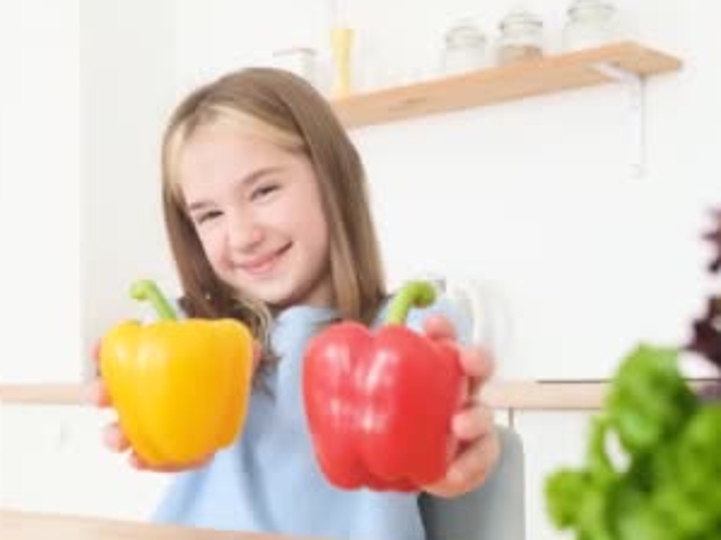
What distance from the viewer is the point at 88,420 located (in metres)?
2.76

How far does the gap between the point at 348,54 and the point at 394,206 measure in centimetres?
35

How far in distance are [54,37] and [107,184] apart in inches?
15.2

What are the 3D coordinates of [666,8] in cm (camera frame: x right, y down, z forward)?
(58, -50, 252)

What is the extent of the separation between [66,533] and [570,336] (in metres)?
1.77

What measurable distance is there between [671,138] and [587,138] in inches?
6.7

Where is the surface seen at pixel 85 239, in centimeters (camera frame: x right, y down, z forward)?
(-66, -7, 299)

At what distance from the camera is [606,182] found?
2561 millimetres

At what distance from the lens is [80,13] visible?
302 cm

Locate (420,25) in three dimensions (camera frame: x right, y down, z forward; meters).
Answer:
(0.13, -0.54, 2.84)

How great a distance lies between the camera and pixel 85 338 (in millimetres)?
2971

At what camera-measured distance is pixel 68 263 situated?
3003mm

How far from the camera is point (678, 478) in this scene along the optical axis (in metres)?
0.32

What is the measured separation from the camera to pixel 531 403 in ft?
6.51

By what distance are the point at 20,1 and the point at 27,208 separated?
530 mm

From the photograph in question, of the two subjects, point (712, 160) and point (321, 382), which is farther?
point (712, 160)

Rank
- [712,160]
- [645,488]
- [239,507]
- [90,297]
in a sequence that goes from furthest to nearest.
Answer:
[90,297], [712,160], [239,507], [645,488]

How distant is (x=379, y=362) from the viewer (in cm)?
112

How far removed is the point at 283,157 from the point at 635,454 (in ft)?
4.31

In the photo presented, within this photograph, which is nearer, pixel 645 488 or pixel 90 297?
pixel 645 488

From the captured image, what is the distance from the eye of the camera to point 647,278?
8.19ft

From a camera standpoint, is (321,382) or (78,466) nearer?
(321,382)

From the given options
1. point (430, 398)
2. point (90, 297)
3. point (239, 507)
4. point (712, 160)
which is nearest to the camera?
point (430, 398)
